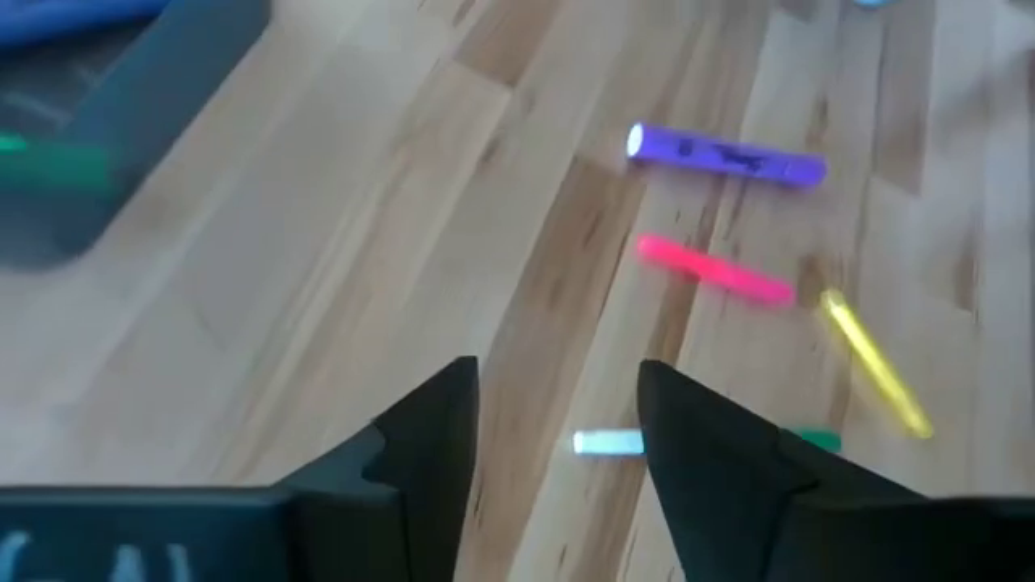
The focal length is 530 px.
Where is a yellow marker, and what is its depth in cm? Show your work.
Pixel: (896, 393)
Endpoints: (823, 292), (928, 437)
Size in the image = √((928 − 823)² + (437 − 292)²) = 179 px
True size ≈ 9.1 cm
Distance from the camera = focal length × true size ÷ size in the image = 530 × 9.1 ÷ 179 = 26.9 cm
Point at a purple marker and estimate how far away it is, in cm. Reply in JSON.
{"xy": [659, 144], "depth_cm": 28.7}
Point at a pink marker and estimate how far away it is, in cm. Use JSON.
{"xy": [667, 253], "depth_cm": 27.2}
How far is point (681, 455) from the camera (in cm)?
8.5
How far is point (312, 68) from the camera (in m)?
0.260
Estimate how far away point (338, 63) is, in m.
0.264
